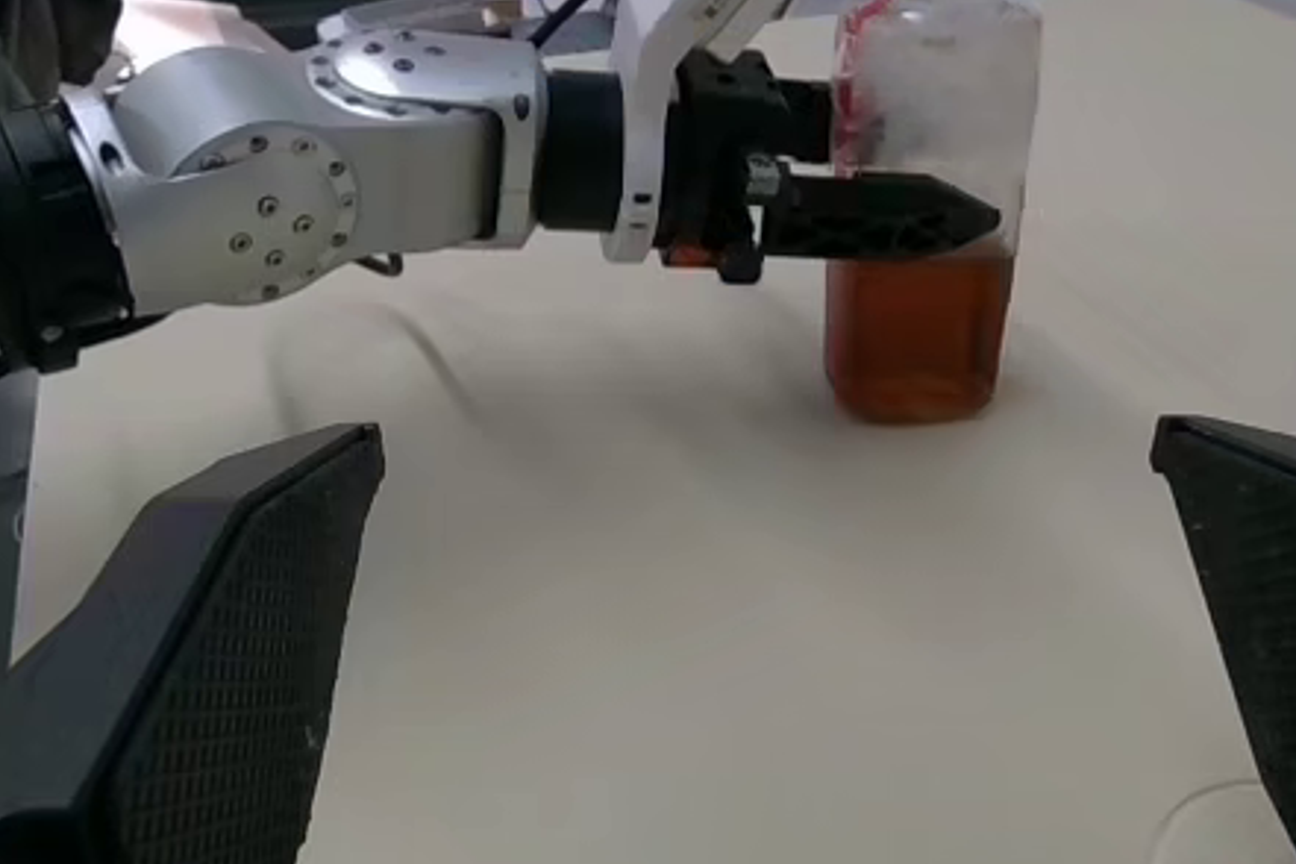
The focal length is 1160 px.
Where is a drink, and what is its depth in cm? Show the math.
Pixel: (915, 327)
Opposite edges: (827, 337), (1003, 337)
Size in the image = 1003 - 827 = 176 px
Real size ~ 5.7 cm
Depth = focal length * real size / size in the image = 1160 * 5.7 / 176 = 37.6 cm
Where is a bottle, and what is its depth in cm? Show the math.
Pixel: (941, 57)
Opposite edges: (836, 162), (1024, 171)
Size in the image = sqrt((1024 - 836)**2 + (171 - 162)**2) = 188 px
Real size ~ 5.9 cm
Depth = focal length * real size / size in the image = 1160 * 5.9 / 188 = 36.4 cm
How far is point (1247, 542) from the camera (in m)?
0.089
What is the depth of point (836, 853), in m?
0.255
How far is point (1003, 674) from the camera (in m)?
0.298
